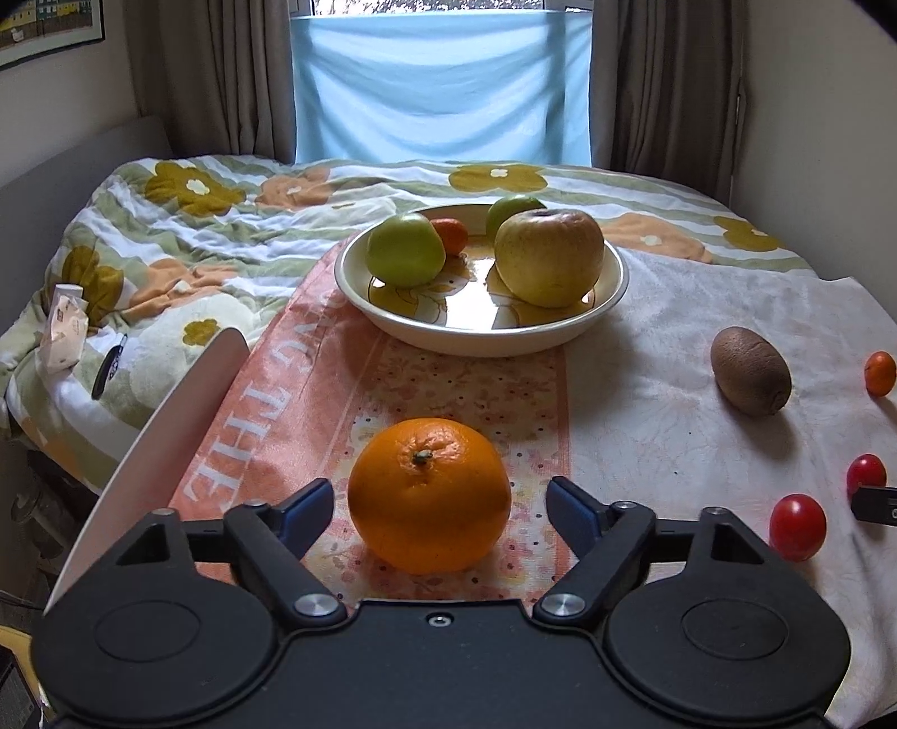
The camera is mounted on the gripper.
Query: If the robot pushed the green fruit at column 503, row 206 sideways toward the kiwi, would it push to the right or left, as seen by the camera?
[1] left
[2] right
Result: 2
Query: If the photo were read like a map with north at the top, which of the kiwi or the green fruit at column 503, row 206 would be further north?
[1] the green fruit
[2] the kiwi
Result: 1
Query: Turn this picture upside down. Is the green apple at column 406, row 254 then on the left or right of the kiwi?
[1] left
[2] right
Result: 2
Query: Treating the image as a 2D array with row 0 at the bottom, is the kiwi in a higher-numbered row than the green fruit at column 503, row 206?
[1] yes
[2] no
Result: 2
